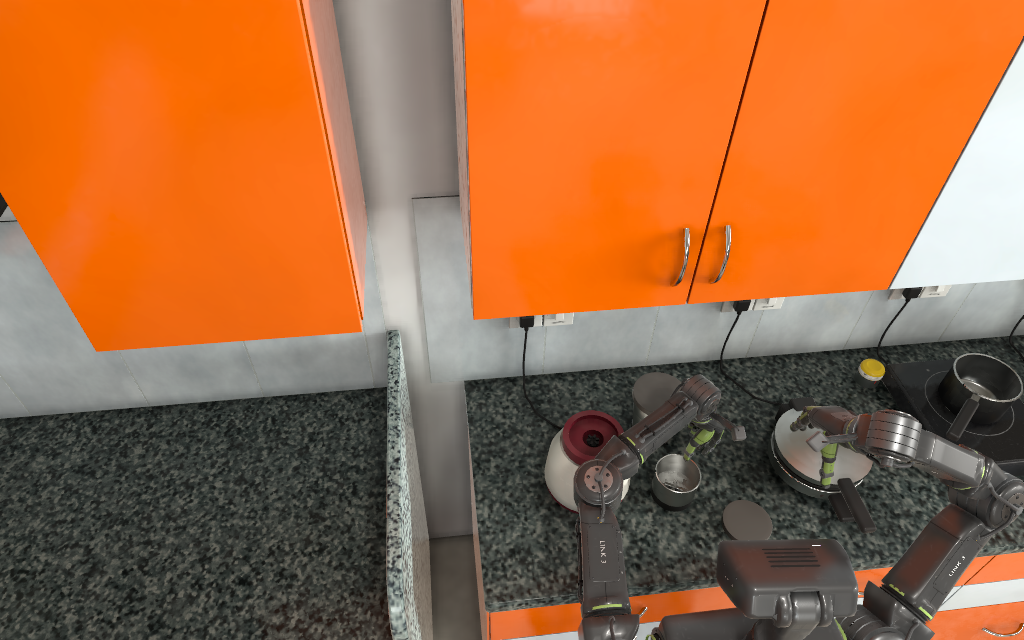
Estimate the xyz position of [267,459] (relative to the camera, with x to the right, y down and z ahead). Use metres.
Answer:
(-0.596, 0.340, 1.710)

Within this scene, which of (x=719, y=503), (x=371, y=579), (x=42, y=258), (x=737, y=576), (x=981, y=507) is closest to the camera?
(x=737, y=576)

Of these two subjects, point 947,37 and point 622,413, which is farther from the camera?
point 622,413

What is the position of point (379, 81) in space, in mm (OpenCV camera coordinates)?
(-241, -434, 1276)

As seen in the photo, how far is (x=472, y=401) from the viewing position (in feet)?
6.05

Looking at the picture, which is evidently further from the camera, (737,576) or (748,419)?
(748,419)

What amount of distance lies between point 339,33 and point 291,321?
19.80 inches

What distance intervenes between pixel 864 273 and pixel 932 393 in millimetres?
710

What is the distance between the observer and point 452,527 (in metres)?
2.46

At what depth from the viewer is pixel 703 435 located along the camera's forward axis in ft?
4.96

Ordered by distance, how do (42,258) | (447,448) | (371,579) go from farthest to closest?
1. (447,448)
2. (371,579)
3. (42,258)

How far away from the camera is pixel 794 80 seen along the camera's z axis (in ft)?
3.30

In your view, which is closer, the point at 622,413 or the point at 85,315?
the point at 85,315

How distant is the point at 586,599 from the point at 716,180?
723 mm

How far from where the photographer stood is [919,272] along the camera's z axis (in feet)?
4.34

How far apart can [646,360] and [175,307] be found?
120.7cm

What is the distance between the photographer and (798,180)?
1.13m

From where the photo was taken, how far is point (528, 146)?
1.03m

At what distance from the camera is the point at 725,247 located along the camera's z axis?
1.19 meters

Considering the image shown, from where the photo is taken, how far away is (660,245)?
119.8 cm

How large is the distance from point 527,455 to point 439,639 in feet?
2.97

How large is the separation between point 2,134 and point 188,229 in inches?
9.90

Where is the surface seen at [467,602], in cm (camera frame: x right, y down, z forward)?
(-14.8, 94.0, 233.6)
